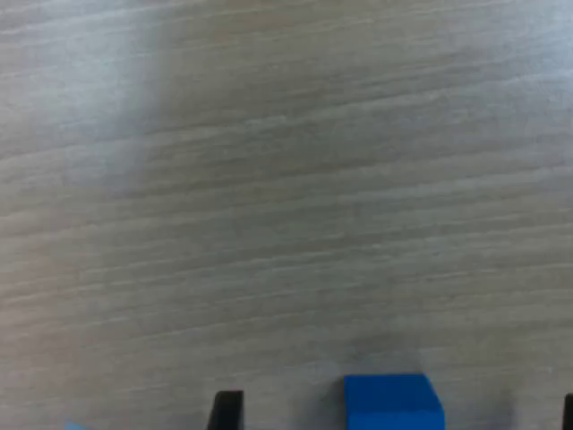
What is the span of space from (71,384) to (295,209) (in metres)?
0.09

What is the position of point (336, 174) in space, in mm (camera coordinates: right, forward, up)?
(15, 163, 13)

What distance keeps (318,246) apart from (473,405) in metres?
0.07

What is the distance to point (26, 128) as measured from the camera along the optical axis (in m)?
0.17

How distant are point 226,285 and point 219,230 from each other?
1.7cm

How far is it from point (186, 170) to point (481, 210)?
0.09 meters

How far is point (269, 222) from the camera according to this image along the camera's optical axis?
16.5 centimetres

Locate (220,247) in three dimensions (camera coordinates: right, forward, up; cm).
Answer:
(-2.0, 16.7, -1.0)

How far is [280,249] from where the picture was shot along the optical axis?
0.17m

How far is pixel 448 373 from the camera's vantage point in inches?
6.63

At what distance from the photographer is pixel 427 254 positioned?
0.17m

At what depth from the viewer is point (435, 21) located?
0.16m

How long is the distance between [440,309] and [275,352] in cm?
5.2

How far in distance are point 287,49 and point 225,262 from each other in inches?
2.60

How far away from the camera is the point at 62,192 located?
16.7cm

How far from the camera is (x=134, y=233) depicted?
0.17 m

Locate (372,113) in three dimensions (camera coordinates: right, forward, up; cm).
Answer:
(2.6, 16.1, 3.0)

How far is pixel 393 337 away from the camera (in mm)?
168
